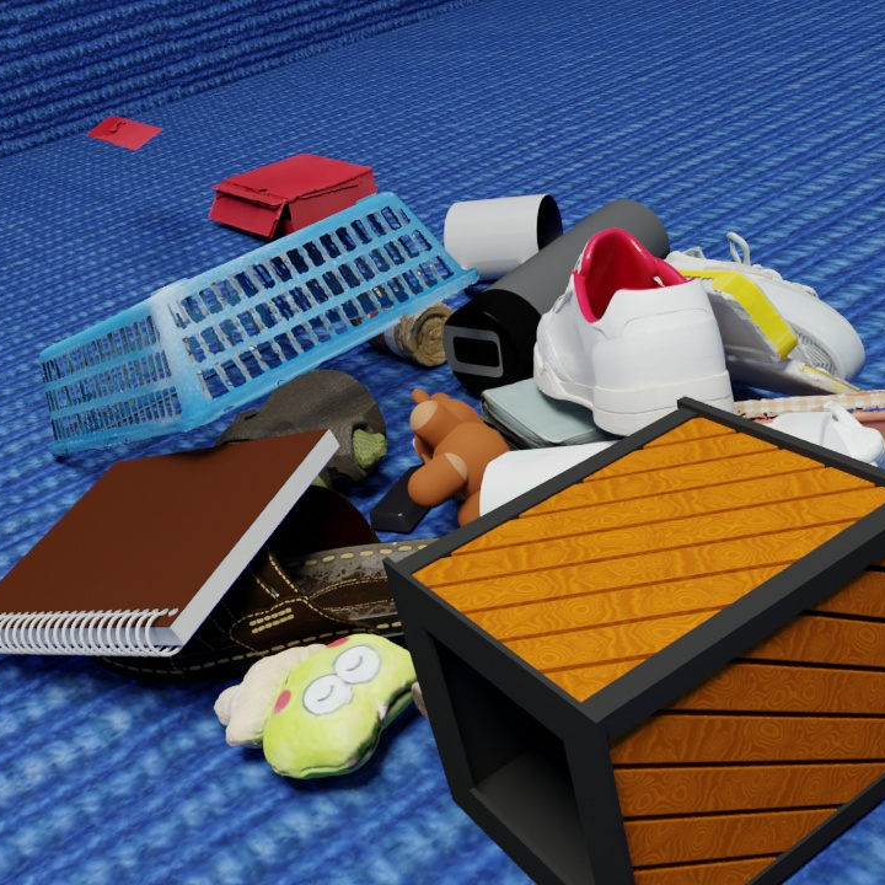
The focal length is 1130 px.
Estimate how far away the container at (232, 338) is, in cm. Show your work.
Opposite edges: (49, 449), (442, 244)
Real span parallel to the image plane ≈ 35.0 cm
Apparent span = √((442 − 49)² + (449 − 244)²) = 443 px
Distance from the camera = focal length × real span / apparent span = 1130 × 35.0 / 443 = 89.3 cm
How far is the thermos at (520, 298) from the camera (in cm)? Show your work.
Opposite edges: (453, 371), (662, 221)
Real span parallel to the image plane ≈ 21.6 cm
Apparent span = √((662 − 453)² + (371 − 221)²) = 257 px
Distance from the camera = focal length × real span / apparent span = 1130 × 21.6 / 257 = 95.0 cm
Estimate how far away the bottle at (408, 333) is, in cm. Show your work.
Opposite edges: (368, 340), (442, 340)
Real span parallel to the image plane ≈ 6.6 cm
Apparent span = 442 − 368 = 74 px
Distance from the camera = focal length × real span / apparent span = 1130 × 6.6 / 74 = 100.8 cm
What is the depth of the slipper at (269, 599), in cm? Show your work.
Opposite edges: (94, 658), (429, 541)
Real span parallel to the image plane ≈ 21.1 cm
Apparent span = √((429 − 94)² + (658 − 541)²) = 355 px
Distance from the camera = focal length × real span / apparent span = 1130 × 21.1 / 355 = 67.2 cm
